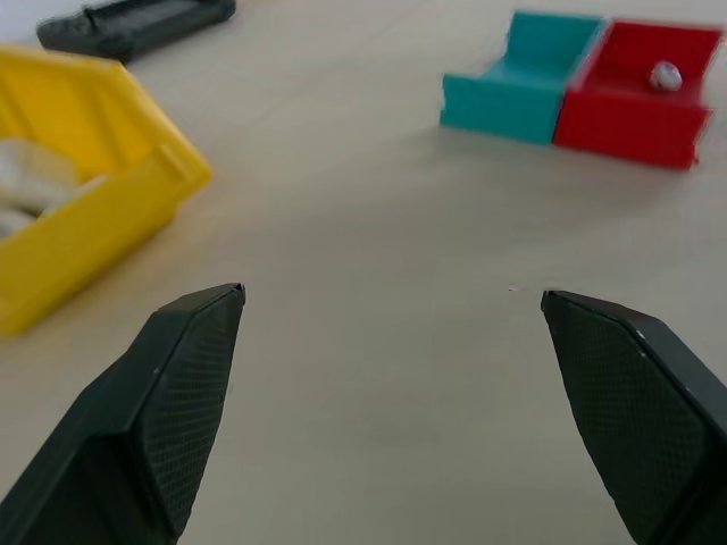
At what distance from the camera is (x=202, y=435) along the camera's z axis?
73 mm

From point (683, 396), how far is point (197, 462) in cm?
7.2

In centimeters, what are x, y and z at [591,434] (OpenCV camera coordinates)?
(4.0, 2.8, 7.8)

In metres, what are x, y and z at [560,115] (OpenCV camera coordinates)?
(0.120, -0.096, 0.269)

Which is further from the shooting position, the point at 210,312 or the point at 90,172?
the point at 90,172

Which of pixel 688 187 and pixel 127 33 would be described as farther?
pixel 127 33

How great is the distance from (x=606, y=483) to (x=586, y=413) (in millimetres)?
12

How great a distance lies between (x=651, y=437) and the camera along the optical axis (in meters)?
0.064

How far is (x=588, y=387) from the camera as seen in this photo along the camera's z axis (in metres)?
0.080

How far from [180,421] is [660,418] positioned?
0.069 m

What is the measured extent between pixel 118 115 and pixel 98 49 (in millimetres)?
290

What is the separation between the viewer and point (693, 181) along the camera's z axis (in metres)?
0.257

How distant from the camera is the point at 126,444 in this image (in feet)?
0.182

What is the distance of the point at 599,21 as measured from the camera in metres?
0.323

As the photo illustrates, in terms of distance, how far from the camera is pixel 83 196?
210 mm

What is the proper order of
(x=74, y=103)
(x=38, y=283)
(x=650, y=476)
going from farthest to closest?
(x=74, y=103), (x=38, y=283), (x=650, y=476)

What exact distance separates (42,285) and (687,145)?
335 mm

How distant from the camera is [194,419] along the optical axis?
0.231 ft

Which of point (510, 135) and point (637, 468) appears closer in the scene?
point (637, 468)

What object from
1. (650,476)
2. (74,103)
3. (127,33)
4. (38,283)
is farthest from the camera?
(127,33)

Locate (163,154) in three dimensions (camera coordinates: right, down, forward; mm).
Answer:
(-103, -62, 232)

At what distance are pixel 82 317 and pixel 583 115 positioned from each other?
29.3cm

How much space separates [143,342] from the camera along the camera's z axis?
6.9 centimetres
